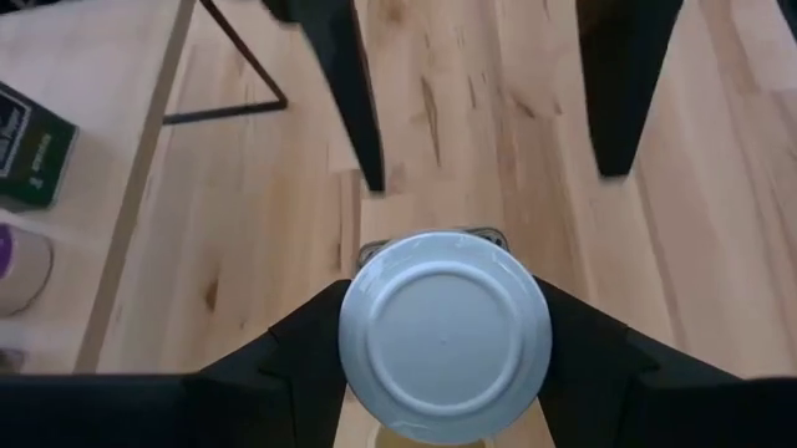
Would you say the white-lidded jar at column 26, row 248 is to the left of my fingertips? Return a boolean. -> true
For the white-lidded jar at column 26, row 248 to end up at the round lid at column 446, row 321, does it shift right or left? -> right
Against the white-lidded jar at column 26, row 248, is the round lid at column 446, row 321 nearer to or farther from the camera? Reply closer or farther. -> closer
